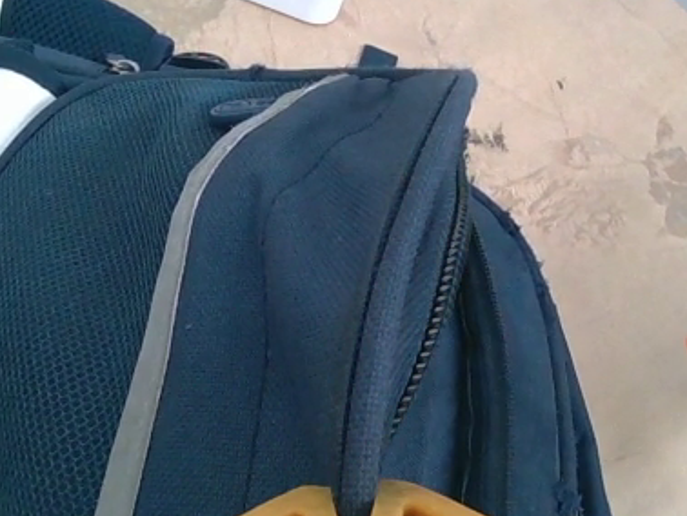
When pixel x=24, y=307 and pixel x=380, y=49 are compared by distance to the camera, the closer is pixel x=24, y=307.
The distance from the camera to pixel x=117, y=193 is 205 mm.
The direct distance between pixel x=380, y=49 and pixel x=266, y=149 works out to 324 mm.
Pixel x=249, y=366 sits 150 mm from the camera.
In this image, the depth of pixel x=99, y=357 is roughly 179 mm.
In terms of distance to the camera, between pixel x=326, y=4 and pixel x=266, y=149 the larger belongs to pixel x=326, y=4.
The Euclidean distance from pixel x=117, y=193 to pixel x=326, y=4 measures 293 mm.
